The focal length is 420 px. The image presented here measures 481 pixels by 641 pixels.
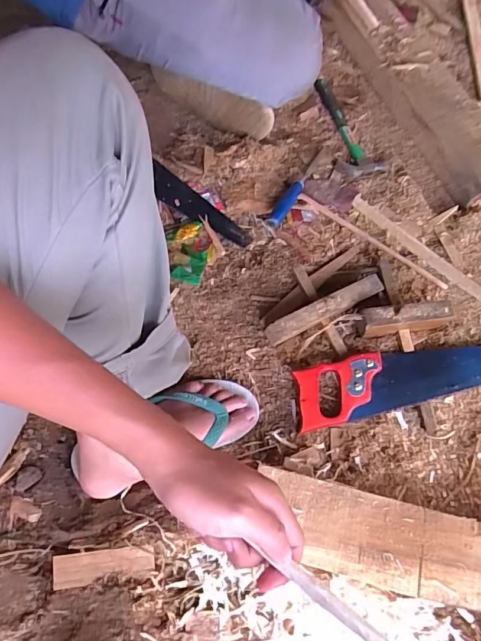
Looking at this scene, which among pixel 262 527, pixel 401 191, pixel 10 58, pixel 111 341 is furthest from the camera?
pixel 401 191

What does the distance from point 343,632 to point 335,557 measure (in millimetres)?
81

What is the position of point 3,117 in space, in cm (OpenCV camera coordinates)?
(-18.0, -15.4, 32.1)

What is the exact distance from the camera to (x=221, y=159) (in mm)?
767

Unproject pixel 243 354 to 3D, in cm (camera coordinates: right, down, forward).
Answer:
(0.5, 5.4, 66.3)

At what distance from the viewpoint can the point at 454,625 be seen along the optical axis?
0.512m

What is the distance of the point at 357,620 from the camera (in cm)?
28.5

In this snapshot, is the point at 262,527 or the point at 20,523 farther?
the point at 20,523

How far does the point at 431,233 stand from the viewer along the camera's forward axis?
0.725 meters

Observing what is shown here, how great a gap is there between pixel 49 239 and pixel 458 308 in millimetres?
603

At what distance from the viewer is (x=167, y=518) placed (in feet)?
1.817

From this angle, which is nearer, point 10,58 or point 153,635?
point 10,58

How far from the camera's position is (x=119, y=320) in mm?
417

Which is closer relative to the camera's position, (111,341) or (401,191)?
(111,341)

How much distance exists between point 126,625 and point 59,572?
0.343 feet

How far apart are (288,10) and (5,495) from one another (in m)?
0.805

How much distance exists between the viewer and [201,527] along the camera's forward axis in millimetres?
274

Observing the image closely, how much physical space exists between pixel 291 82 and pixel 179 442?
0.633m

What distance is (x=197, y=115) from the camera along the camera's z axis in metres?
0.853

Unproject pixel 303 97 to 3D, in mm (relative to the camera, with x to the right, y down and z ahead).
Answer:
(124, -441, 838)

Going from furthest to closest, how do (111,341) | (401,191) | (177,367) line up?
(401,191) > (177,367) > (111,341)

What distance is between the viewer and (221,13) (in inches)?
24.04

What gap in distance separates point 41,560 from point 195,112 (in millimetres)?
811
